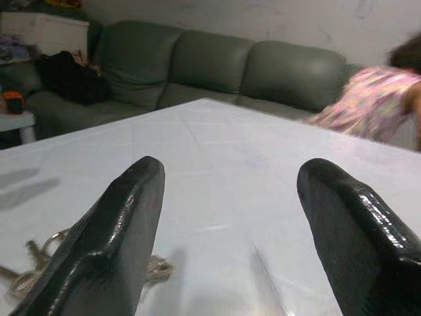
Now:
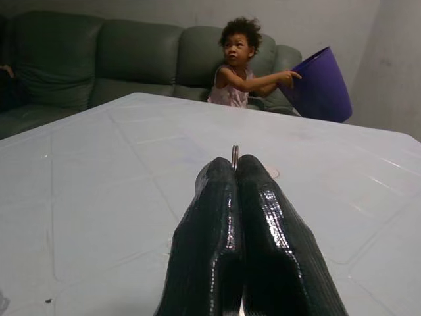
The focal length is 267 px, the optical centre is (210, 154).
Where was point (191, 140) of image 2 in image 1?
[253, 147]
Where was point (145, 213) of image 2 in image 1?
[208, 202]
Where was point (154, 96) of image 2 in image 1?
[220, 103]
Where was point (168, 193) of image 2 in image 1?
[229, 189]
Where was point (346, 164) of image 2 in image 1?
[414, 193]
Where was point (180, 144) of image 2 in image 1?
[242, 149]
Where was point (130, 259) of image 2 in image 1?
[195, 236]
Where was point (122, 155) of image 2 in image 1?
[191, 151]
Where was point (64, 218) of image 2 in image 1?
hidden
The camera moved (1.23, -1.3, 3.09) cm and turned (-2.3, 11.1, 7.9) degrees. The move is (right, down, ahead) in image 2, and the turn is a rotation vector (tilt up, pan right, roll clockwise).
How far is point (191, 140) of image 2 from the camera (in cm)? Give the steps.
Match in image 1: (253, 147)
Lens distortion: small
Corrected for the turn = (253, 147) rotated by (2.3, -11.1, -7.9) degrees = (199, 134)
Shift in x = 199 − 191 = 8 px, too small to triangulate
Depth ≈ 47.2 cm
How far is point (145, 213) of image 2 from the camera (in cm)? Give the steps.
Match in image 1: (208, 202)
Lens distortion: small
Corrected for the turn = (208, 202) rotated by (2.3, -11.1, -7.9) degrees = (162, 195)
Shift in y = 195 − 213 = -18 px
Pixels from centre = 195 − 154 = 41 px
Depth = (focal length × move down − pixels from centre × move ahead) / shift = (267 × (-1.3) − 41 × 3.09) / (-18) = (-347.1 − 126.69) / (-18) = -473.79 / (-18) = 26.3 cm
